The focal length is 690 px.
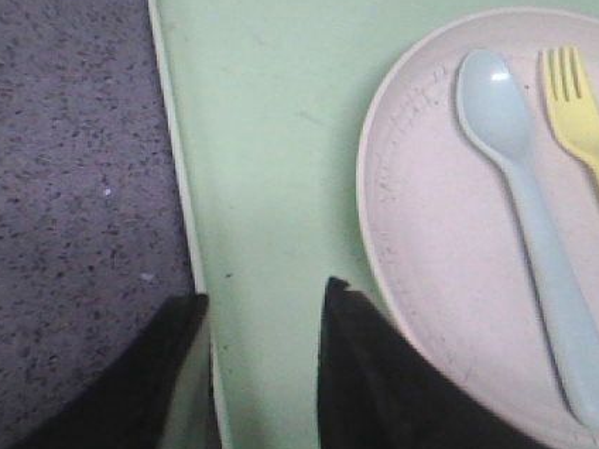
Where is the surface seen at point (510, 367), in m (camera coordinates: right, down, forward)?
(0.078, 0.053, 0.267)

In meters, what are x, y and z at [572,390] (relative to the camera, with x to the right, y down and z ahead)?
(0.099, 0.060, 0.264)

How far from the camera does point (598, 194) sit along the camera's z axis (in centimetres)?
31.0

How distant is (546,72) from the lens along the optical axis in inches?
12.58

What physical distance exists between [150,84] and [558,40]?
0.18m

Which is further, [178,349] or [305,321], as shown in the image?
[305,321]

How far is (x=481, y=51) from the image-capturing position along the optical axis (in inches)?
11.99

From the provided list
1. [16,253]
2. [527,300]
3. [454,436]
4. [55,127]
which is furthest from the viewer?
[527,300]

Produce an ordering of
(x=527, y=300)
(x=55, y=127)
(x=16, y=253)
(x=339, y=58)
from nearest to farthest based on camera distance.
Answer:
(x=16, y=253) → (x=55, y=127) → (x=527, y=300) → (x=339, y=58)

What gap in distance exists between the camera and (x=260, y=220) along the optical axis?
266mm

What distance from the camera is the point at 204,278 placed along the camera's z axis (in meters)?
0.24

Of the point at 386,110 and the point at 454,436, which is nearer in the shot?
the point at 454,436

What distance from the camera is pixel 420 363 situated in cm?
9.5

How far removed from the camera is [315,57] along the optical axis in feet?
0.99

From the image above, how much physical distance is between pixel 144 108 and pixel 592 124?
0.20 m

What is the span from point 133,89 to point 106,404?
211mm

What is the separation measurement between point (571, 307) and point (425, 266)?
0.06 metres

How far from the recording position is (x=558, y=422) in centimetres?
26.1

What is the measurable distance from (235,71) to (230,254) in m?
0.08

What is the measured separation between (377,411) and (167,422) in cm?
2.5

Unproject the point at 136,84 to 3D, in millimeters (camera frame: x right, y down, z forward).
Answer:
(-66, -57, 275)

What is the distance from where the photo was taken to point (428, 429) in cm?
7.7

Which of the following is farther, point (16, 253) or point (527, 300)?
point (527, 300)
